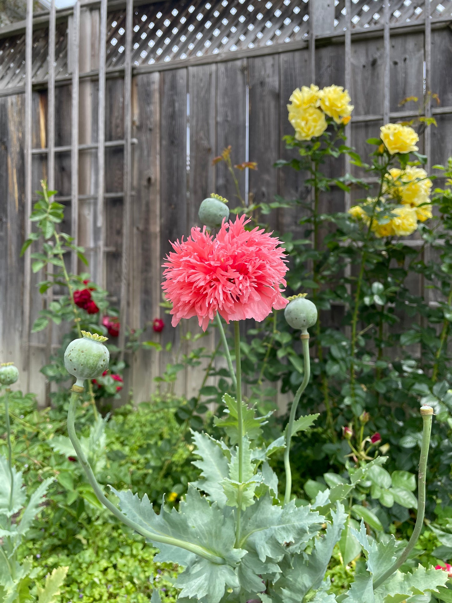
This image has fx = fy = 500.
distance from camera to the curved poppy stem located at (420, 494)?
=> 36.6 centimeters.
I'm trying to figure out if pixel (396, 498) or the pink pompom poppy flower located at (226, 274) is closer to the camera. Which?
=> The pink pompom poppy flower located at (226, 274).
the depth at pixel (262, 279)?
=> 40.6 centimeters.
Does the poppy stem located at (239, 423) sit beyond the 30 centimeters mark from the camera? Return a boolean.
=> True
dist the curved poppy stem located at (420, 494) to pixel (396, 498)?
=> 28.4 centimeters.
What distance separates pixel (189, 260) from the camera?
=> 40.3 centimeters.
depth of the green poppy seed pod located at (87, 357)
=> 36.8 centimeters.
